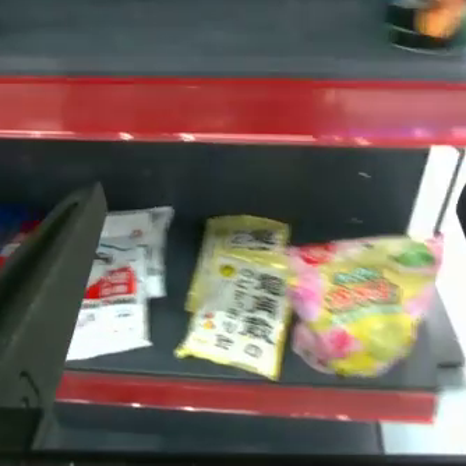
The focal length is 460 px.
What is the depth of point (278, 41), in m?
0.33
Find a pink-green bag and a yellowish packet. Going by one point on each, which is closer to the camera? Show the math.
Pink-green bag: at (366, 306), depth ≈ 52.6 cm
Yellowish packet: at (246, 299), depth ≈ 64.8 cm
Comparison: 52.6 < 64.8
Answer: pink-green bag
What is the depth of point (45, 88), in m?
0.29
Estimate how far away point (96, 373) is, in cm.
59.5
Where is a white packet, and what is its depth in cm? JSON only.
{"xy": [120, 278], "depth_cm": 65.5}
